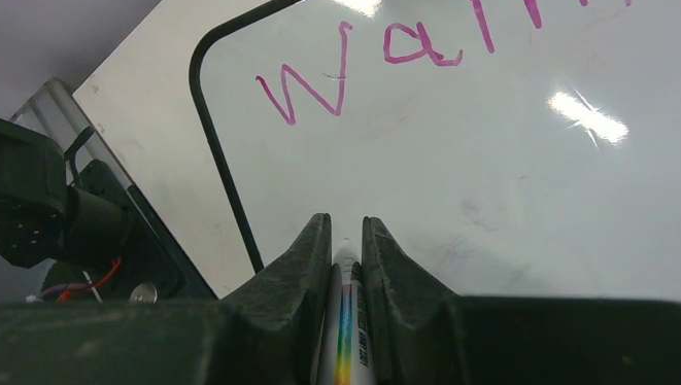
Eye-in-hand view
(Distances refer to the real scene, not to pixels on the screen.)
> Between the spot at [257, 33] and the spot at [81, 121], how far is it? Answer in a sentence.
In the real scene, the spot at [81, 121] and the spot at [257, 33] are separated by 0.407m, point to point.
> Need the closer of the spot at [417, 203] and the spot at [16, 226] to the camera. Answer in a sentence.
Of the spot at [417, 203] and the spot at [16, 226], the shallower in depth is the spot at [417, 203].
> Estimate the camera's range to the spot at [472, 82]. Answer in a sentence.
The spot at [472, 82] is at a depth of 0.182m.
> Is the spot at [81, 121] less than 0.7m from the camera? (yes/no)
Yes
> the spot at [132, 38] further from lens than the spot at [189, 339]
(yes/no)
Yes
> Work out how far the spot at [257, 33] is from the camera's viewpoint. Answer in a sentence.
In camera coordinates, the spot at [257, 33] has a depth of 0.206m.
